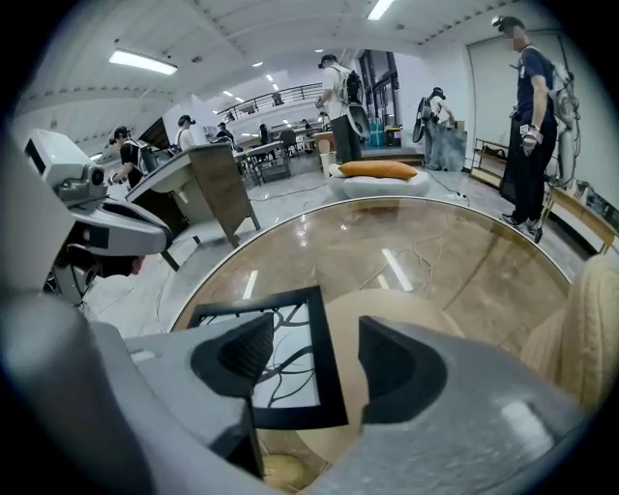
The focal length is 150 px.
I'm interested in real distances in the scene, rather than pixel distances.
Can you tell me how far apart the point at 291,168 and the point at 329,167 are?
2537 millimetres

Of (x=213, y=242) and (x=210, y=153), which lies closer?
(x=210, y=153)

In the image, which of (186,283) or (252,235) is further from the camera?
(252,235)

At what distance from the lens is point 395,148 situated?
3.390 meters

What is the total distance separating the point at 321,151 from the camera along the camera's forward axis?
2.581 m

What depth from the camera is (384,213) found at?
0.325 meters

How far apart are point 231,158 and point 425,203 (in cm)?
130.8

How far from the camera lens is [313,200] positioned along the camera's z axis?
176.1 centimetres

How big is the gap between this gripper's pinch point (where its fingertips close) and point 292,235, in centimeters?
22.7

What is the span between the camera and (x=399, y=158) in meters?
2.800

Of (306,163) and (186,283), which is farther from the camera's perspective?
(306,163)

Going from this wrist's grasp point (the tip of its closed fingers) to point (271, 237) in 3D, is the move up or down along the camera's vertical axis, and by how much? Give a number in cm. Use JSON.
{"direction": "up", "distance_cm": 6.3}

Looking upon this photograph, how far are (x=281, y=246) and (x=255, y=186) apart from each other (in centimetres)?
355.9

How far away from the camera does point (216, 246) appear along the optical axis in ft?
4.352

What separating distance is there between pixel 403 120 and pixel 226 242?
222.50 inches

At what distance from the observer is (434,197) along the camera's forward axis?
1303mm

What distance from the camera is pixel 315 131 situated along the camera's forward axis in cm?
389.0

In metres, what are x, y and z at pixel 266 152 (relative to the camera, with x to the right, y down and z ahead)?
(-1.017, -1.979, 2.864)

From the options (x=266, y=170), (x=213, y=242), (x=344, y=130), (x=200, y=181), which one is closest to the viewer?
(x=200, y=181)

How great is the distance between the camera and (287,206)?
1.757 metres

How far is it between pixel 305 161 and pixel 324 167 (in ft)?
3.390

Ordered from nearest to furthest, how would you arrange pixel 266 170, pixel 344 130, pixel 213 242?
1. pixel 213 242
2. pixel 344 130
3. pixel 266 170

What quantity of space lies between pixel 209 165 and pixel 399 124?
20.756 feet

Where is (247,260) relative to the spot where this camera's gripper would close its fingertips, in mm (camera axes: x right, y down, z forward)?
(-119, -18, 161)

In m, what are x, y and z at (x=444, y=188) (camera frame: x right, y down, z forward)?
(1.745, -0.719, 1.498)

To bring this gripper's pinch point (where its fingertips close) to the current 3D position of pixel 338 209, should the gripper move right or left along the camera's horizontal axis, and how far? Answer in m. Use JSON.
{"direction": "right", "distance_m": 0.065}

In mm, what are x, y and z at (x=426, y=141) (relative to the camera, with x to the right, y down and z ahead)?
(2163, -1924, 2062)
